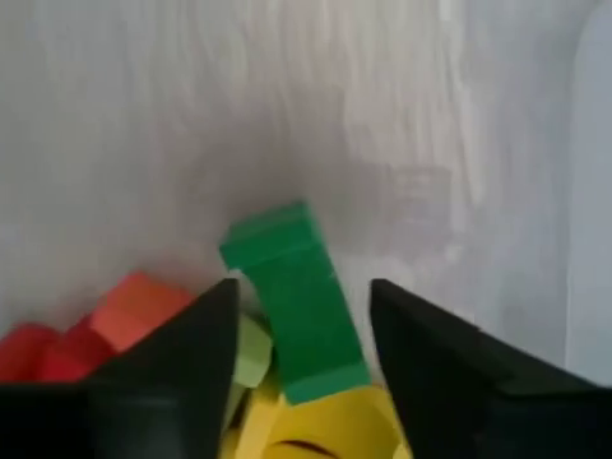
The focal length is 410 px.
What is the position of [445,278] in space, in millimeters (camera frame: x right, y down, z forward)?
(51, 18, 158)

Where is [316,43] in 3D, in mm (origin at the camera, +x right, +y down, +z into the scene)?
(3, -62, 138)

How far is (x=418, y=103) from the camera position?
0.144 meters

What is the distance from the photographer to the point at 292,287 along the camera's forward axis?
0.420ft

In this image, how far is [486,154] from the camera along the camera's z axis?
0.148m

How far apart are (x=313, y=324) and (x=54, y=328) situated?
0.361ft

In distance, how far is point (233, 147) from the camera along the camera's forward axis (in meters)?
0.145

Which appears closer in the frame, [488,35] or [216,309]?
[216,309]

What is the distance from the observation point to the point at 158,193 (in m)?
0.149

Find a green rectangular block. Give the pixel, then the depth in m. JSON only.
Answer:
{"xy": [295, 304], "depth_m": 0.129}

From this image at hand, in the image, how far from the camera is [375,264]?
0.513ft

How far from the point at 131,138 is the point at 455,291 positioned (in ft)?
0.430

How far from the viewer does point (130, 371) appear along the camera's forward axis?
0.192 ft

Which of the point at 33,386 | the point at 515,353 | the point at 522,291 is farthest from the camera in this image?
the point at 522,291

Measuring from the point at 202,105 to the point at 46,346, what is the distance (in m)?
0.110

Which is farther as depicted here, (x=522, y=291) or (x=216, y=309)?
(x=522, y=291)

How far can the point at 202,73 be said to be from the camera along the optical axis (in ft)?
0.458

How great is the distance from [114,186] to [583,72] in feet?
0.540
